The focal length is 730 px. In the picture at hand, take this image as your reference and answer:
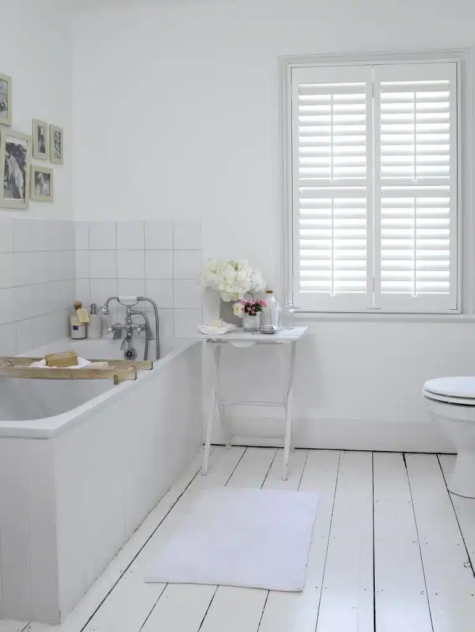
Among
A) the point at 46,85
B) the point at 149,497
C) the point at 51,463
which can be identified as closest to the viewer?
the point at 51,463

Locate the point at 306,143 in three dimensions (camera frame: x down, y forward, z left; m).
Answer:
(-0.92, 3.94, -0.37)

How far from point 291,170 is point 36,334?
1.60m

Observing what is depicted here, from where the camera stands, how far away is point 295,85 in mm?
3926

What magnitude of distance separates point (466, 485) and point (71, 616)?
1.86 meters

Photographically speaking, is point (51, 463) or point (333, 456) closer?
point (51, 463)

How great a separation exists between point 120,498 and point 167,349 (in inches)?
52.2

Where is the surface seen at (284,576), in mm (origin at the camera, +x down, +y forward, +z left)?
(895, 2521, -162)

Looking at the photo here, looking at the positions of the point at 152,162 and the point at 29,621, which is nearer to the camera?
the point at 29,621

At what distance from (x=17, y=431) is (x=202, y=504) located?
1205 millimetres

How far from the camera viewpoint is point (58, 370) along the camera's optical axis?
299cm

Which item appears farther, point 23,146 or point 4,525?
point 23,146

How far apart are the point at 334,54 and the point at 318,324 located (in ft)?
4.70

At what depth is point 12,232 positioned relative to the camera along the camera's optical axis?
342cm

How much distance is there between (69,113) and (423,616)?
3131 millimetres

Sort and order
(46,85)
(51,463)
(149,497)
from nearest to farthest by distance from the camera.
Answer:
(51,463) < (149,497) < (46,85)

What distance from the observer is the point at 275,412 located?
4094 millimetres

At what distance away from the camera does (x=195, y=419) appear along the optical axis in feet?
13.4

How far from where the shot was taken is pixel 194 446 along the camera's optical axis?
159 inches

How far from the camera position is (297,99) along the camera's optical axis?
3.93 m

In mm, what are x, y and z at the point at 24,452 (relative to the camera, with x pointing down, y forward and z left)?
(417, 2236, 649)

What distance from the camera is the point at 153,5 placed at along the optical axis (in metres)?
3.98

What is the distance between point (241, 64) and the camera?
3969 millimetres
